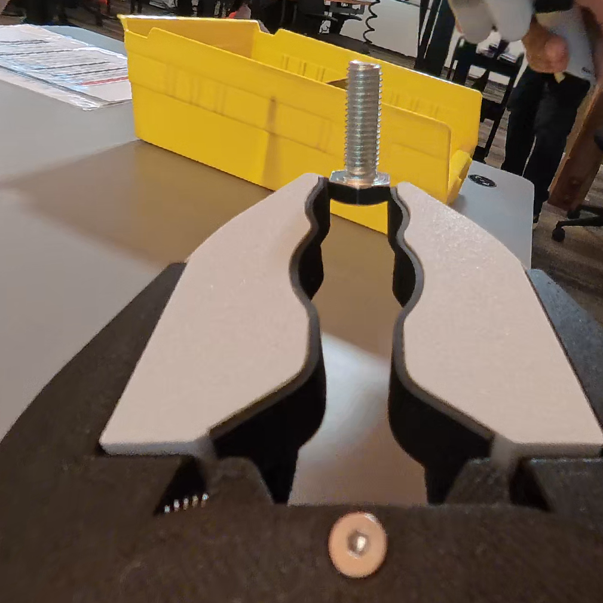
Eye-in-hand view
- I'd like to know the distance between the bolt at 363,124 and the yellow bin at 227,103.
- 0.284 meters.
- I'd like to know the distance between point 480,86 and point 67,170.
- 2.241 meters.
- I'd like to know the distance between point 121,71 and point 66,220.
- 0.390 meters.
- I'd like to know the distance between point 400,171 and point 471,462.
- 0.303 meters.
- From where this photo was taken, how far away is the bolt at 363,124?
- 0.118 meters.
- Depth-wise, how much farther is point 480,86 than the yellow bin at 227,103?
- 1.732 meters.
- Which has more distance from the camera: point 66,220 or point 67,170?
- Point 67,170.
